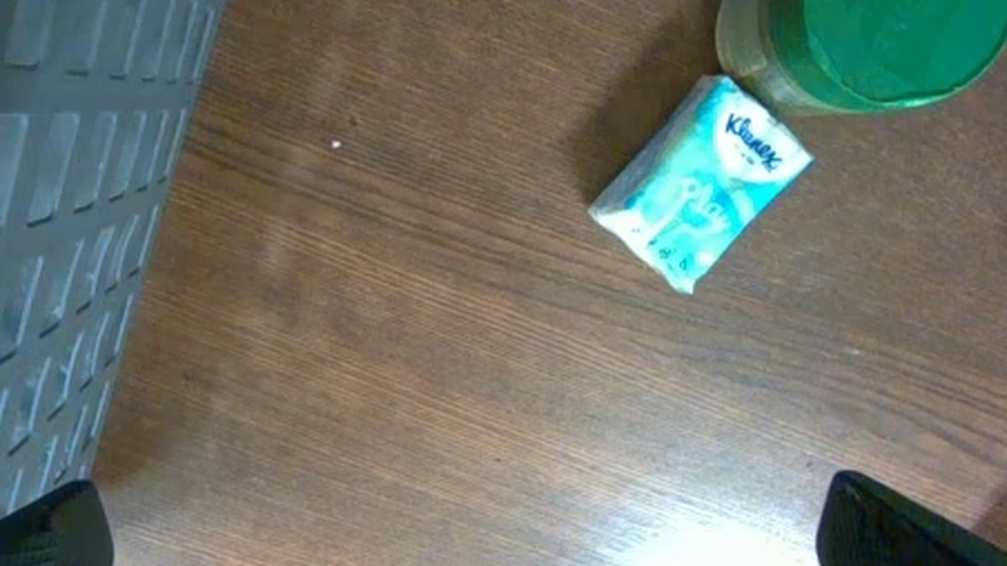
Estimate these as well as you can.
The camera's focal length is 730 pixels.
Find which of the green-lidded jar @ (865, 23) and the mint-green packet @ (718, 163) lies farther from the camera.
the mint-green packet

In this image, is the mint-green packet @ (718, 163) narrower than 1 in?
no

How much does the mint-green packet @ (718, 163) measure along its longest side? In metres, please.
around 0.073 m

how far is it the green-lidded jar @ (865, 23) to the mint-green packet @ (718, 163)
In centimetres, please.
around 7.2 cm

